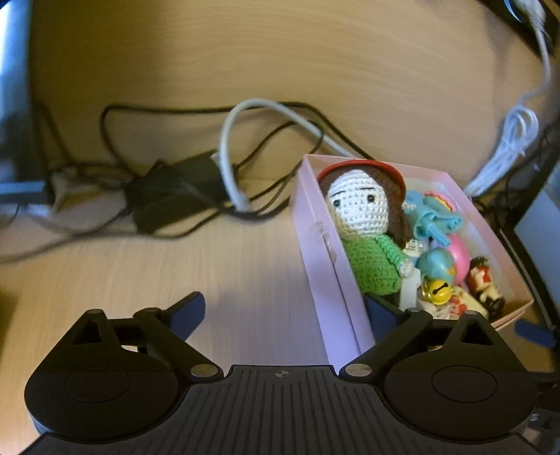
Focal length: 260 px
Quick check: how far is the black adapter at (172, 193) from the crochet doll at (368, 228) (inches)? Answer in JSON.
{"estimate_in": 6.7}
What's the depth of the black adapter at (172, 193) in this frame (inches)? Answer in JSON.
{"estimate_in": 8.7}
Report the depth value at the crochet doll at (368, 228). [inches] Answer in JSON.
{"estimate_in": 7.2}
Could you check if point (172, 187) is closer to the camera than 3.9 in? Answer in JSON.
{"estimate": false}
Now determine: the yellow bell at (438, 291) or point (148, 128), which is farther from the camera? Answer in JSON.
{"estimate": "point (148, 128)"}
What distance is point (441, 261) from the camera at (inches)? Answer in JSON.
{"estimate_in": 7.4}
